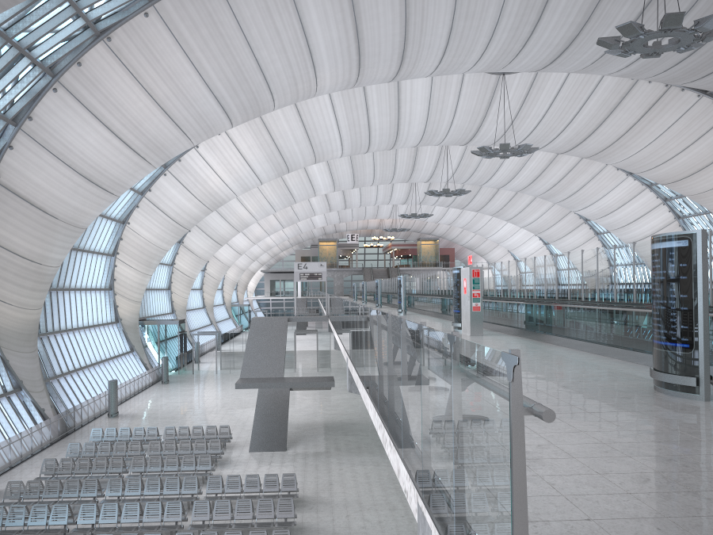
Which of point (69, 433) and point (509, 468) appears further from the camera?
point (69, 433)

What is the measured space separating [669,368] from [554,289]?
12.2m

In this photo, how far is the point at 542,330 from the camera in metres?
16.6

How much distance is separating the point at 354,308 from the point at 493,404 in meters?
8.70

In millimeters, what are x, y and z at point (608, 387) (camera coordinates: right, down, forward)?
(3152, 1505, 8775)

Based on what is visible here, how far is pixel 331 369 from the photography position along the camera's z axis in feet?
179

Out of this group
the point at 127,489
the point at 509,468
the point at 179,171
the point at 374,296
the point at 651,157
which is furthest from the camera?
the point at 374,296

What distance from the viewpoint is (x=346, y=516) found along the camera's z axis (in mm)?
19220

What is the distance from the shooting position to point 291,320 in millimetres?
32361

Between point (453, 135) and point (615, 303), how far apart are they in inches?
1411

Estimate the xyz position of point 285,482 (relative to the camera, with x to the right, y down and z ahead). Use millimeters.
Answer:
(-2060, 6241, 20290)

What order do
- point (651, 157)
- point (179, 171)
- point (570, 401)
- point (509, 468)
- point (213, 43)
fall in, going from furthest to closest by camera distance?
1. point (651, 157)
2. point (179, 171)
3. point (213, 43)
4. point (570, 401)
5. point (509, 468)

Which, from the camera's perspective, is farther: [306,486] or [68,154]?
[68,154]

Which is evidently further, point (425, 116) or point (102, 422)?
point (425, 116)

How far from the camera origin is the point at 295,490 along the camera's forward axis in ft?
66.2

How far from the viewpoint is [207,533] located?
1552 centimetres

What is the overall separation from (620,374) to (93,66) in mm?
22055

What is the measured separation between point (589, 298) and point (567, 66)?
2050 centimetres

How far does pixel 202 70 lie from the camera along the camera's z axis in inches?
1080

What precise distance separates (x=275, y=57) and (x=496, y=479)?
2767cm

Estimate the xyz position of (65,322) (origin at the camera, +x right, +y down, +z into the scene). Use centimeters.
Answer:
(-1560, 293, 3747)

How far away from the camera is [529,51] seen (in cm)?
3220

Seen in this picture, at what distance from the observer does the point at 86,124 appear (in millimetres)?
27001
